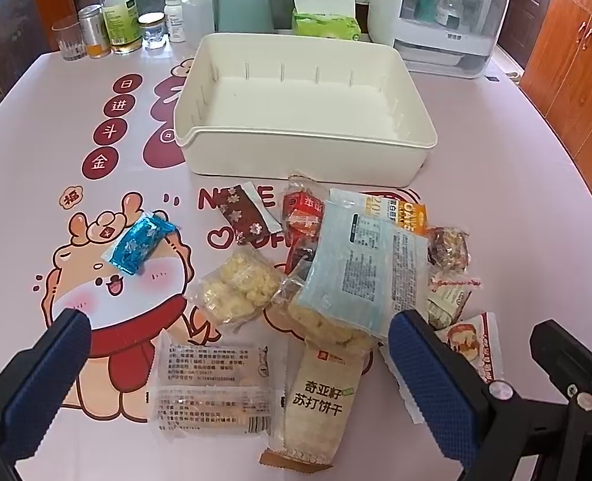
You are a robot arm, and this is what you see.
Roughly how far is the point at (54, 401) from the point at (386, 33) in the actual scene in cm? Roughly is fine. About 70 cm.
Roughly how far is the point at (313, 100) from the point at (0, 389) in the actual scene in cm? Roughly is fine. About 56 cm.
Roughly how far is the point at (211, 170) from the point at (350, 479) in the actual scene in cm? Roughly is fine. About 38 cm.
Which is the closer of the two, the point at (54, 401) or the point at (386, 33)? The point at (54, 401).
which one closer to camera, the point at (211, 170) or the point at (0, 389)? The point at (0, 389).
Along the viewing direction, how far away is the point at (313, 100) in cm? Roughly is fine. About 54 cm.
